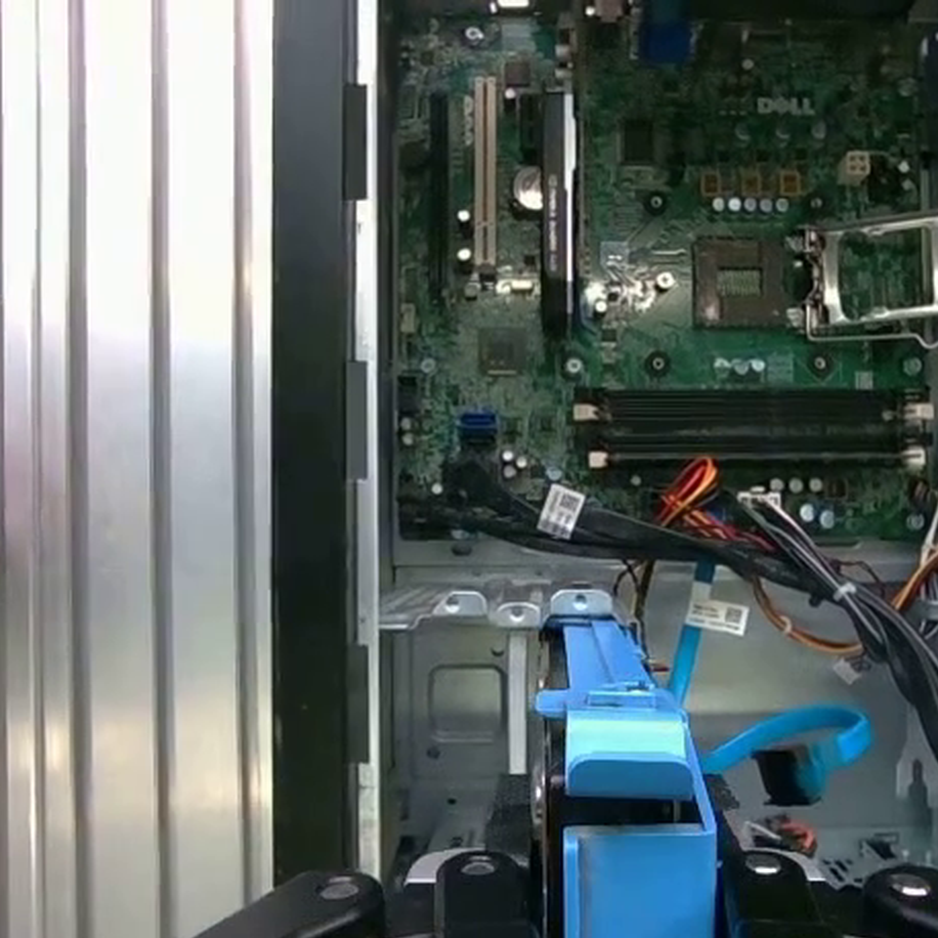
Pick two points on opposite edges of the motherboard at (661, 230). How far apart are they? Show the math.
Actual size ≈ 20.5 cm
Edge pixels: (659, 488), (663, 46)
Size in the image = sqrt((663 - 659)^2 + (488 - 46)^2) = 442 px
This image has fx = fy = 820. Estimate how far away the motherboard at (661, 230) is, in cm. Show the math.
Distance from the camera = focal length * actual size / size in the image = 820 * 20.5 / 442 = 38.0 cm
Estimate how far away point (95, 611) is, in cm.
38.6
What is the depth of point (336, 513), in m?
0.213
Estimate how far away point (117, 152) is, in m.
0.390
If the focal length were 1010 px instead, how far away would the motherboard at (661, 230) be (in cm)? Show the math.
Distance from the camera = focal length * actual size / size in the image = 1010 * 20.5 / 442 = 46.8 cm
